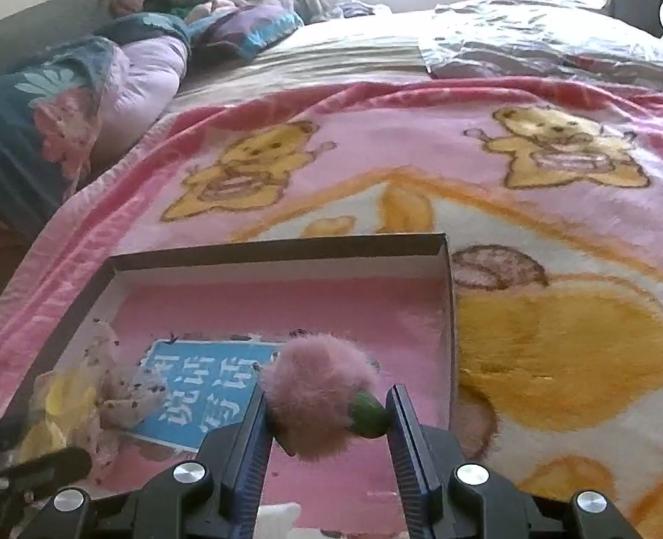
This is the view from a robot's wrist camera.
Question: For the log: distance between the box at x=450, y=311 and point x=484, y=137? Measure in cm. Reply in plain English.
Answer: Straight-line distance, the box at x=450, y=311 to point x=484, y=137: 29.6 cm.

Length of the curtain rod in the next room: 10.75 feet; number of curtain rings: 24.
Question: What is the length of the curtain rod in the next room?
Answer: The curtain rod is 10.75 feet long.

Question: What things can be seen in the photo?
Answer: There is a black gripper, a fluffy pink ball with a green part, a shallow box with a blue panel of white writing, a blanket with bears on it, some pillows and a shiny silvery sheet or packet.

Question: depth of point x=481, y=152
Measure in cm. Reply in plain English.
Answer: The camera is separated from point x=481, y=152 by 40.6 cm.

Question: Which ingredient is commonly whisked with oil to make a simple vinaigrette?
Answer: Vinegar

Question: Is point x=484, y=137 or is the box at x=450, y=311 the farther one from the camera? Reply in plain English.
Answer: Checking point x=484, y=137 against the box at x=450, y=311, the farther from the camera turns out to be point x=484, y=137.

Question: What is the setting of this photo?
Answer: It looks like a bed covered with a soft, patterned blanket.

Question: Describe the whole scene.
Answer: A black gripper holds a fluffy pink ball over a shallow, pink-bottomed box. The box rests on a pink, white and orange blanket decorated with teddy bears. Pillows and other soft items are piled farther back.

Question: Between point x=430, y=518 and point x=618, y=433, what's closest to the camera? Reply in plain English.
Answer: Depth-wise, of point x=430, y=518 and point x=618, y=433, the nearer is point x=430, y=518.

